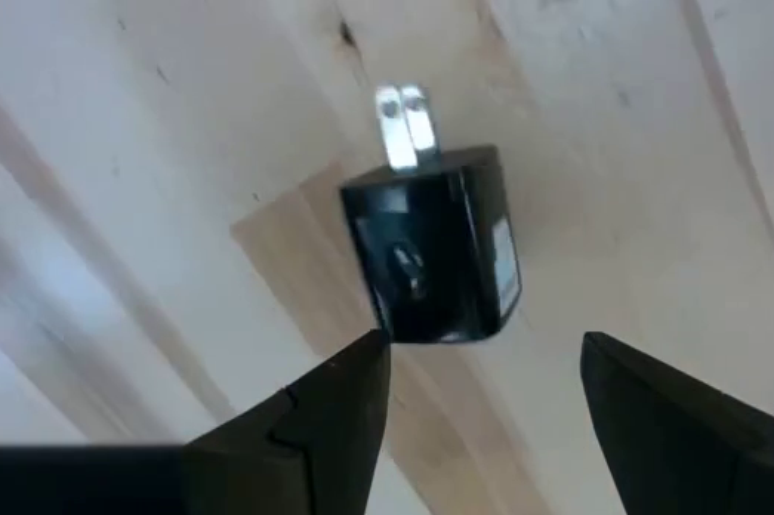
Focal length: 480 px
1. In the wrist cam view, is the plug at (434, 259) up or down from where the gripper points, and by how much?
2.0 centimetres up
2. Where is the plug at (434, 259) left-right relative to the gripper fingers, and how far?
1.2 centimetres left
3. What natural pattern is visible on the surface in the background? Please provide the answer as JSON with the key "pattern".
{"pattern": "wood grain with small dark knots"}
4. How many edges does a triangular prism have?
A triangular prism has nine edges.
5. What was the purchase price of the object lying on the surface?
The purchase price cannot be determined from the photo.
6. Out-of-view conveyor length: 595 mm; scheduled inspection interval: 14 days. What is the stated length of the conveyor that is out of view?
595 mm
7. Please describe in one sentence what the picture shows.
The picture shows a black power adapter with two metal prongs lying on a pale wooden surface, with dark gripper fingers visible at the lower edge.
